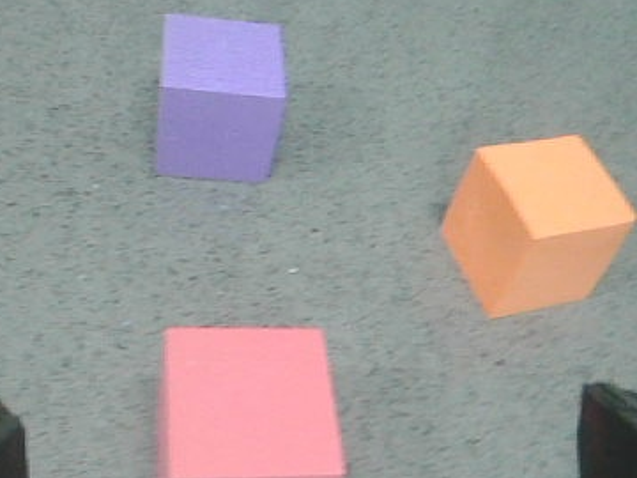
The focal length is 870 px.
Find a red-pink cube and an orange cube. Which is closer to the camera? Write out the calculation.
Red-pink cube: pixel (250, 441), depth ~ 29.7 cm
Orange cube: pixel (537, 220), depth ~ 39.5 cm
Compare the depths: 29.7 < 39.5
Closer: red-pink cube
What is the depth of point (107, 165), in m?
0.453
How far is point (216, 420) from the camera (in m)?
0.300
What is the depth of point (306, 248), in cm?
44.1
